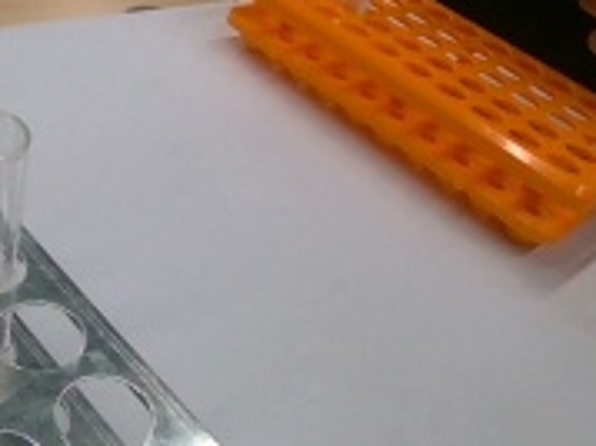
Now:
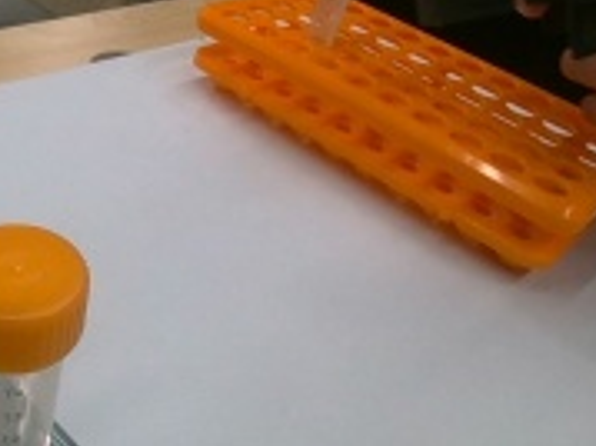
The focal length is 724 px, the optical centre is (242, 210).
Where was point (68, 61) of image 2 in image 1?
[103, 10]
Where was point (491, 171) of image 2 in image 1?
[508, 145]
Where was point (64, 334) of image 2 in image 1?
moved
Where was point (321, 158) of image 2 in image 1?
[343, 123]
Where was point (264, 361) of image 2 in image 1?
[276, 300]
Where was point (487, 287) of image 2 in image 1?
[494, 258]
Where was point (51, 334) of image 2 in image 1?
moved
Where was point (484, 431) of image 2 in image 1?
[480, 385]
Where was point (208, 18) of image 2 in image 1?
out of view
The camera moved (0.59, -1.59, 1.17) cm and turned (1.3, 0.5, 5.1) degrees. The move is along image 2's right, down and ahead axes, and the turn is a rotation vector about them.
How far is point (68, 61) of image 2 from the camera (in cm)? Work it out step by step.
In image 1: (103, 10)
Lens distortion: small
Without the rotation = (103, 10) rotated by (-1.3, -0.5, -5.1) degrees = (81, 41)
Shift in y = 41 - 61 = -20 px
Pixels from centre = 41 - 210 = -169 px
Depth = (focal length · move down - pixels from centre · move ahead) / shift = (724 · (-1.59) - (-169) · 1.17) / (-20) = (-1151.16 - (-197.73)) / (-20) = -953.43 / (-20) = 47.7 cm
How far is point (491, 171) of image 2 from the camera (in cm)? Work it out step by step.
In image 1: (508, 145)
Lens distortion: small
Without the rotation = (508, 145) rotated by (-1.3, -0.5, -5.1) degrees = (494, 139)
Shift in y = 139 - 171 = -32 px
Pixels from centre = 139 - 210 = -71 px
Depth = (focal length · move down - pixels from centre · move ahead) / shift = (724 · (-1.59) - (-71) · 1.17) / (-32) = (-1151.16 - (-83.07)) / (-32) = -1068.09 / (-32) = 33.4 cm
